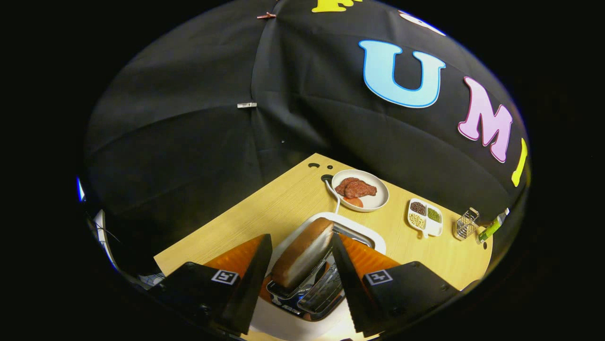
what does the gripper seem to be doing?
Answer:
handling a slice of bread at a toaster
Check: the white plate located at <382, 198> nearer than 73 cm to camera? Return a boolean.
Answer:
true
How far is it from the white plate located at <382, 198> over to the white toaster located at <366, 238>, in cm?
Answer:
34.4 cm
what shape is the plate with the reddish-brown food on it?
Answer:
it's round.
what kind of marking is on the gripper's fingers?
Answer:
there's a small black and white square marker on each side.
